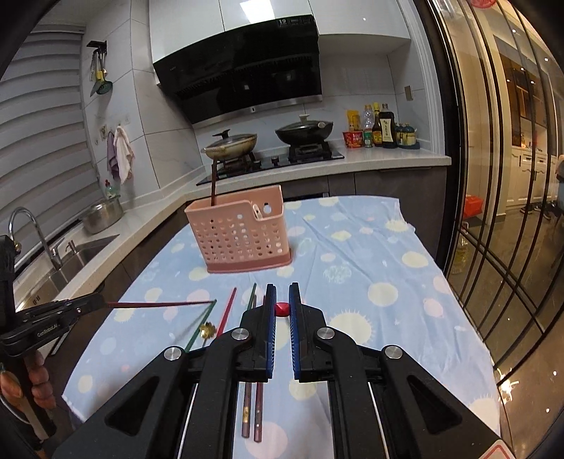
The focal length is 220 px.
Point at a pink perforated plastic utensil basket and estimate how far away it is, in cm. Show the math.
Pixel: (235, 241)
Edge pixels: (231, 193), (245, 271)
Size in pixels = sqrt((245 - 231)^2 + (271 - 193)^2) = 79 px
Physical size ≈ 15.9 cm
Depth = focal length * physical size / size in pixels = 220 * 15.9 / 79 = 44.3 cm
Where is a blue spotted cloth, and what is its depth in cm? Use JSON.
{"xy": [361, 265], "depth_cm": 38.0}
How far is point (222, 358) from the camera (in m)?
0.064
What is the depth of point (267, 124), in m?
1.312
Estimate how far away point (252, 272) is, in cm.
42.8
